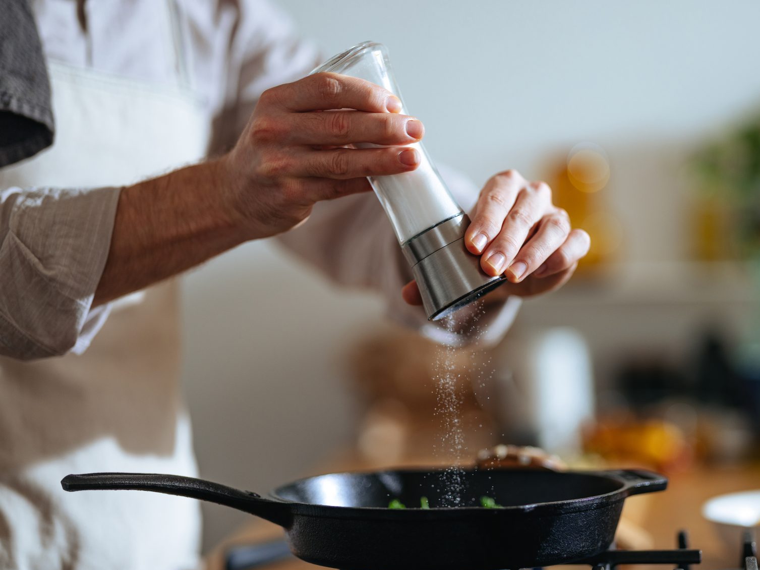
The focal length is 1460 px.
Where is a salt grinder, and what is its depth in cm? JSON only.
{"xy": [421, 207], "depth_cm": 104.6}
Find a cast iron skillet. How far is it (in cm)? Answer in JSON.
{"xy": [419, 531], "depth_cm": 100.4}
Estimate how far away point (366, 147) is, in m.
1.042
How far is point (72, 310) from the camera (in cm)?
109.9
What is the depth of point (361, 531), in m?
1.012
